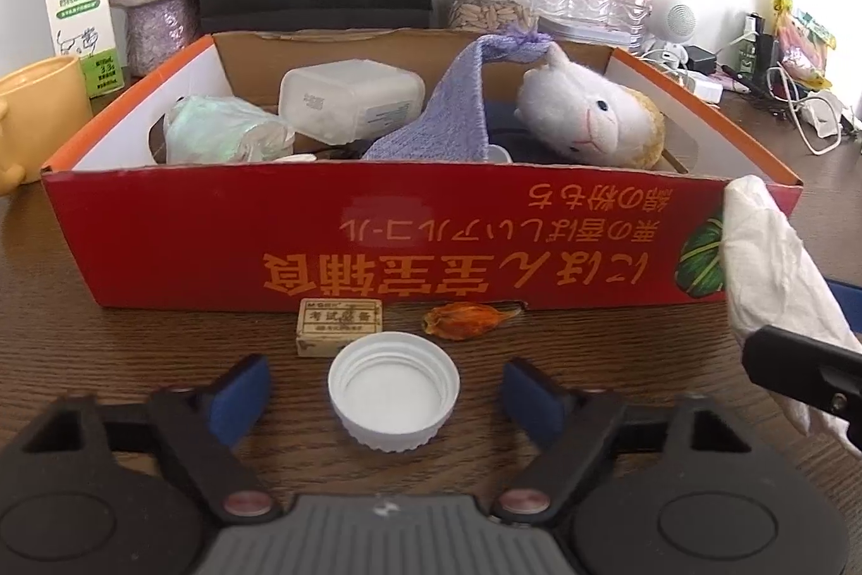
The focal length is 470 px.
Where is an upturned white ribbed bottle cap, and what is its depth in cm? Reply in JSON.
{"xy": [394, 399], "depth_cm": 14.1}
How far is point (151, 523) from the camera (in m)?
0.049
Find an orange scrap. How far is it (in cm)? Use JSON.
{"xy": [467, 320], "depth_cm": 17.6}
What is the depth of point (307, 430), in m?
0.147
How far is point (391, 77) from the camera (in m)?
0.298
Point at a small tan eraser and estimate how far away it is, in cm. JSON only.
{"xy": [339, 326], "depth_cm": 16.9}
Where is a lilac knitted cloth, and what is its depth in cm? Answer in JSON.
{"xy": [448, 111], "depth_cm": 21.2}
